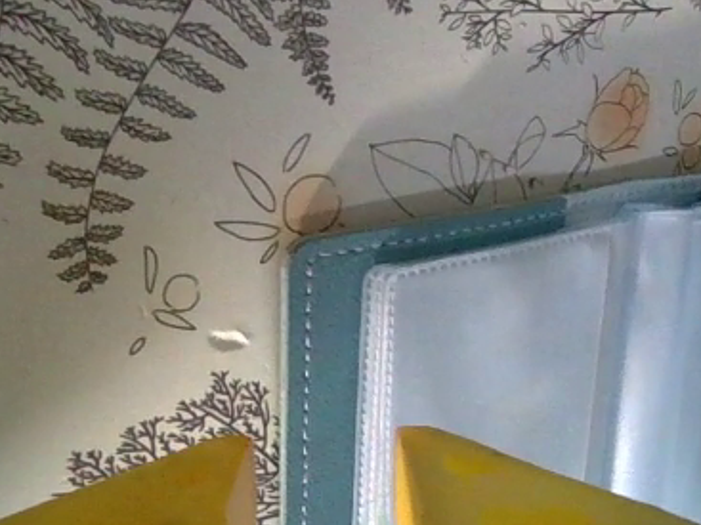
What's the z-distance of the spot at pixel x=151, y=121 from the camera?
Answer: roughly 10.0 cm
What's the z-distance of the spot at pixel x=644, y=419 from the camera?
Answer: roughly 17.3 cm
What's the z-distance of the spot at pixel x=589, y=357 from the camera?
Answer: roughly 15.4 cm
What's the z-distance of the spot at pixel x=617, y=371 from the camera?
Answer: roughly 16.2 cm
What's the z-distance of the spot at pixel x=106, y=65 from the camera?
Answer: roughly 9.4 cm
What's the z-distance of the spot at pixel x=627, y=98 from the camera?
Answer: roughly 15.2 cm
